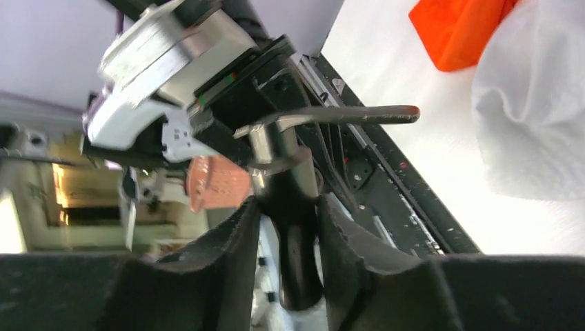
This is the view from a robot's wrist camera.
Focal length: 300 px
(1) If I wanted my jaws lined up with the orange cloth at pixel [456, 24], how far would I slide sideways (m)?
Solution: 0.198 m to the right
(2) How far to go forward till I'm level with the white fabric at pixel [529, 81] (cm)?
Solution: 13.9 cm
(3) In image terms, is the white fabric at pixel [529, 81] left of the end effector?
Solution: nope
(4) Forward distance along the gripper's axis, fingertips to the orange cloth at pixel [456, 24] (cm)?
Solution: 27.2 cm
